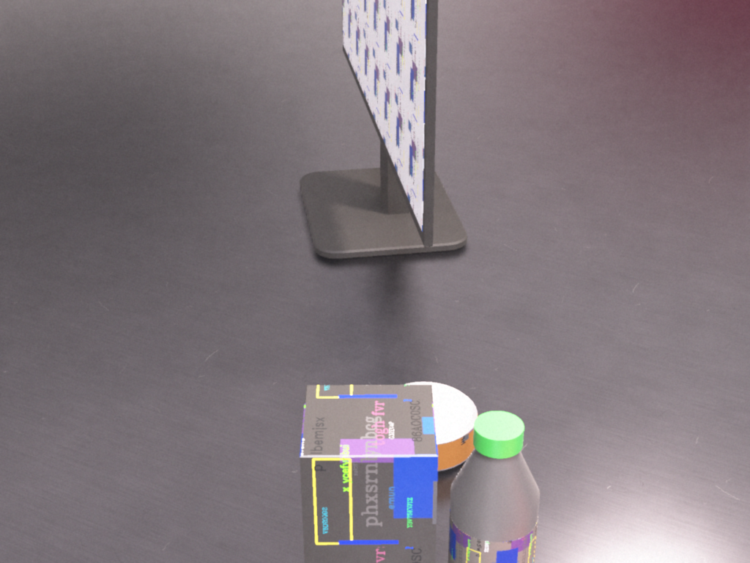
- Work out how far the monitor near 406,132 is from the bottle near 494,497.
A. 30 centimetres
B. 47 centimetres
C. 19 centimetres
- B
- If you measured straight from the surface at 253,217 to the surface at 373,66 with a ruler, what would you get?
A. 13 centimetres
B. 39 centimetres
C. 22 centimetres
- C
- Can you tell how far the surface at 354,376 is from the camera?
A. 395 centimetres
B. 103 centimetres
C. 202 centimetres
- B
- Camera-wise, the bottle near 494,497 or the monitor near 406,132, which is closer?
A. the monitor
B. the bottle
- B
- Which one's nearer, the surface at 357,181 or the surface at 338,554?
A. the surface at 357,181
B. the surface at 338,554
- B
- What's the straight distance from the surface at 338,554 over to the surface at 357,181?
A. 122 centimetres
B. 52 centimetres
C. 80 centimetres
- C
